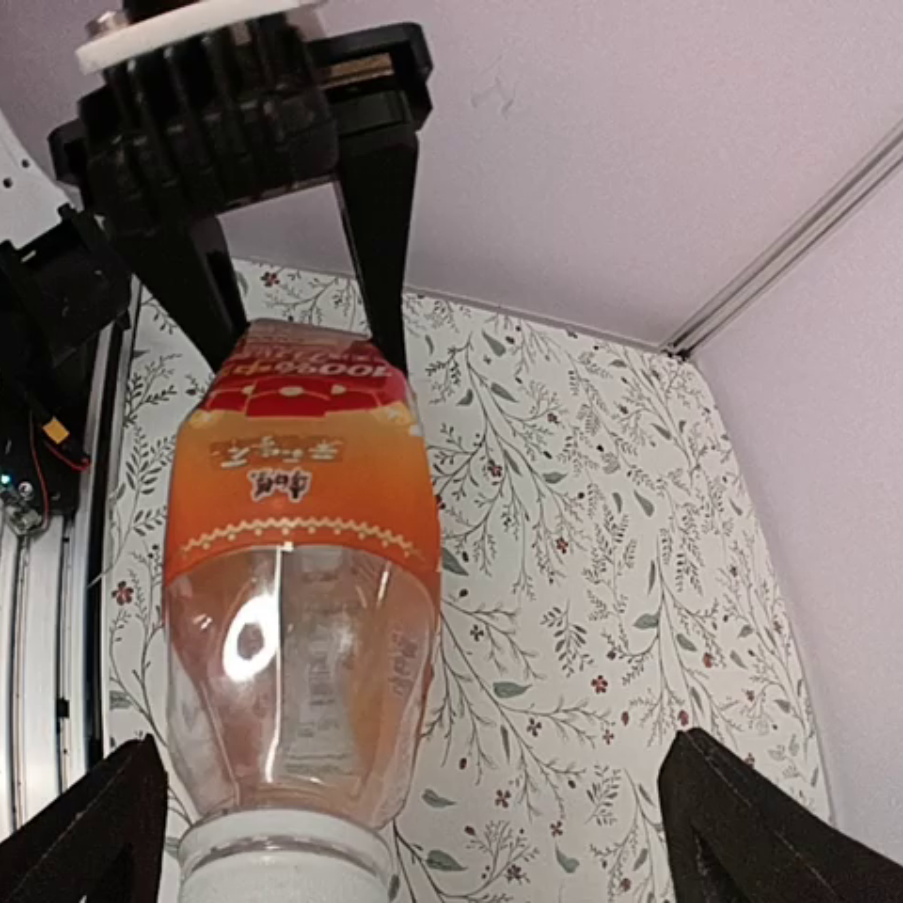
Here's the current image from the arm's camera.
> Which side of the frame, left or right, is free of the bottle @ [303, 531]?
right
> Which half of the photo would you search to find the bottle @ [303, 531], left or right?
left
